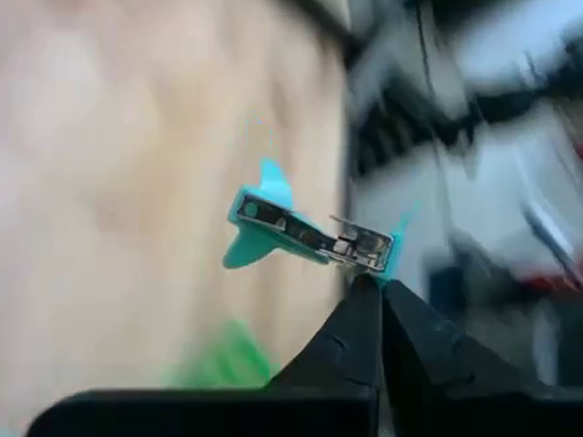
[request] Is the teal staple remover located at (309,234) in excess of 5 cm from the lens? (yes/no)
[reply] Yes
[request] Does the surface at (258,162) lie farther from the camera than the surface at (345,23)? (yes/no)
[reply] No
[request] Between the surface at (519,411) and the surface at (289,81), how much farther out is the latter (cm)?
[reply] Roughly 50.0 cm
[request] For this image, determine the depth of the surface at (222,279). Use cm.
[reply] Roughly 34.5 cm
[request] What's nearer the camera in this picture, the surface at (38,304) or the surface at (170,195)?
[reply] The surface at (38,304)
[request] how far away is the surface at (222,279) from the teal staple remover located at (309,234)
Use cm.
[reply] Roughly 24.3 cm
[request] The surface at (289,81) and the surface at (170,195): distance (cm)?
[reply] Roughly 25.4 cm
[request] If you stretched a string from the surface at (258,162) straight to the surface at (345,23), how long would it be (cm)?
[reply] Roughly 36.3 cm
